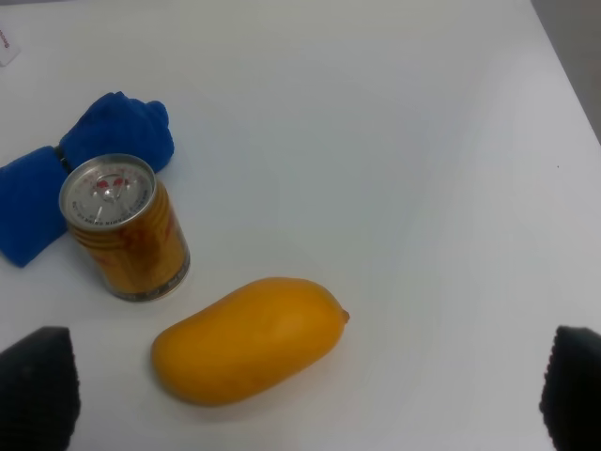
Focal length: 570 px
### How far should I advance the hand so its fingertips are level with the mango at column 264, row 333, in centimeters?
Looks like 19.6 centimeters.

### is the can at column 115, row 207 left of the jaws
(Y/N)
Y

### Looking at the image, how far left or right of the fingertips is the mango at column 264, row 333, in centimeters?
Should be 2.0 centimeters to the left.

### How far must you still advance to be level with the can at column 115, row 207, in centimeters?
Around 23.5 centimeters to go.

